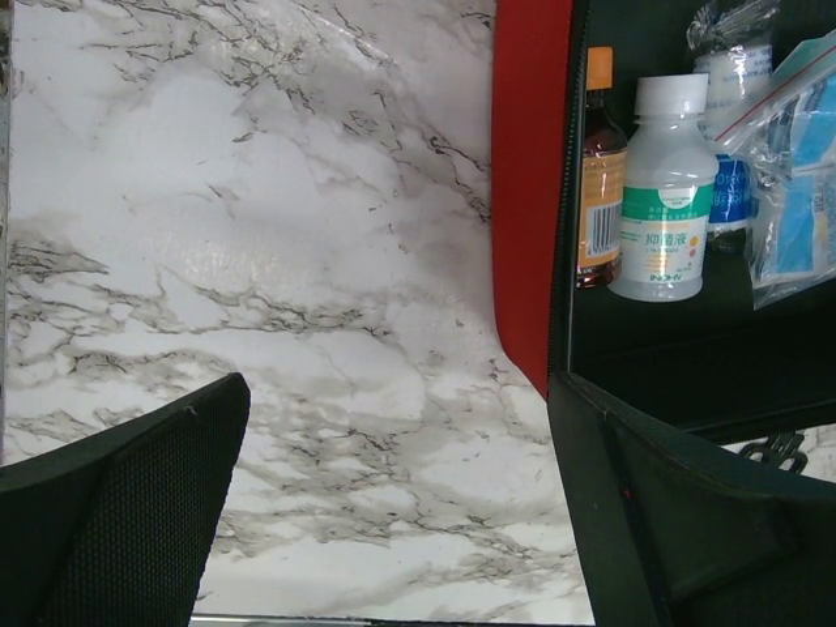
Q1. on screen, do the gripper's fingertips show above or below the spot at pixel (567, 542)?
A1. above

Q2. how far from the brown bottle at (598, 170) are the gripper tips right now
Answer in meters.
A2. 0.131 m

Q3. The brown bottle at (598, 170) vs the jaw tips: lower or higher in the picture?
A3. higher

